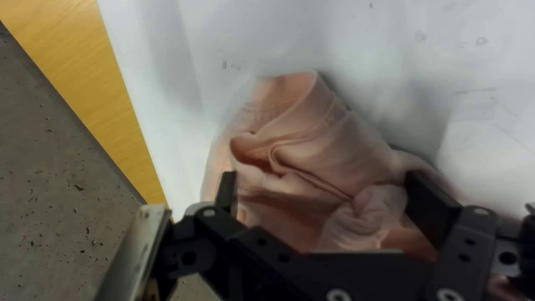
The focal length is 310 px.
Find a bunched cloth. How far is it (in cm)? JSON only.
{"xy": [334, 154], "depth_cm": 14.7}
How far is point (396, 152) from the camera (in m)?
0.155
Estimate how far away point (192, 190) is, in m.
0.198
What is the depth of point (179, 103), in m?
0.172
